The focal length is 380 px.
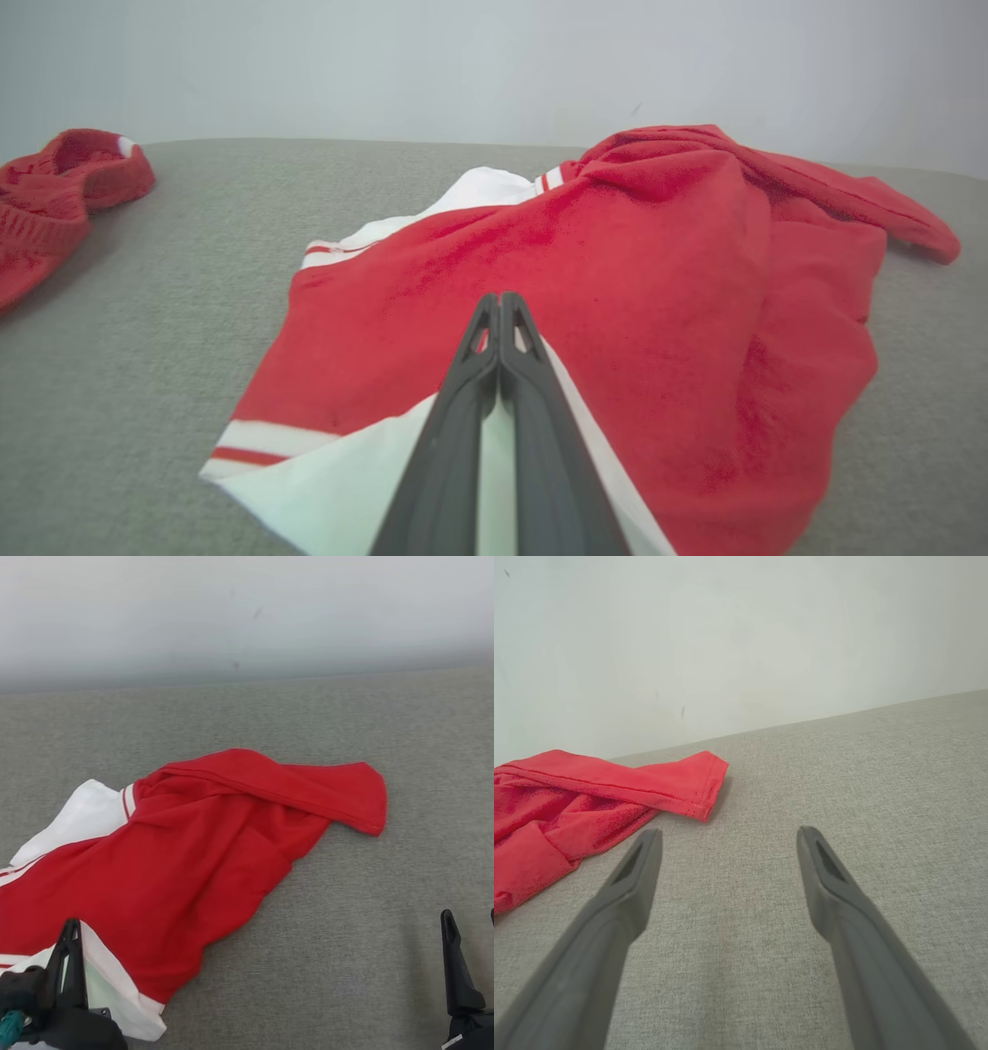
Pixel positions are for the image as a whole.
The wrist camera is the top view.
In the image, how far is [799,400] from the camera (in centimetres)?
13.7

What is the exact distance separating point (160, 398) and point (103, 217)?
18.9 centimetres

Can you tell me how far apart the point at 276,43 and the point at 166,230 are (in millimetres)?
364

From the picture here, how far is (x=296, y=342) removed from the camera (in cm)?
14.7

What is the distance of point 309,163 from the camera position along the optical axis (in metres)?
0.308

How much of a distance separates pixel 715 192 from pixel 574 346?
111 millimetres

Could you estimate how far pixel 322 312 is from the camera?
0.155 metres

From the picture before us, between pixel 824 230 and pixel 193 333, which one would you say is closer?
pixel 193 333

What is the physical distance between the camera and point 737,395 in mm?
133

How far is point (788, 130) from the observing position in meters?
0.542

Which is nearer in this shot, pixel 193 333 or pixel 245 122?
pixel 193 333

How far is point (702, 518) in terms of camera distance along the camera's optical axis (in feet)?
0.365

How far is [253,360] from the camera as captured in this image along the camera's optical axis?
0.158 m

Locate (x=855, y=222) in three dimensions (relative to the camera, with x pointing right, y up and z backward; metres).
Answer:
(0.220, 0.045, -0.218)

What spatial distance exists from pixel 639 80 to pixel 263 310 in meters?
0.534

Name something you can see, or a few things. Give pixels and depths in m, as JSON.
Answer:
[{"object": "garment", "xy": [656, 309], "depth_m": 0.144}]

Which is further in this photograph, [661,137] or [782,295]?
[661,137]

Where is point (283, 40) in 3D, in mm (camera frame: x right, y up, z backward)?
(-270, 321, -449)
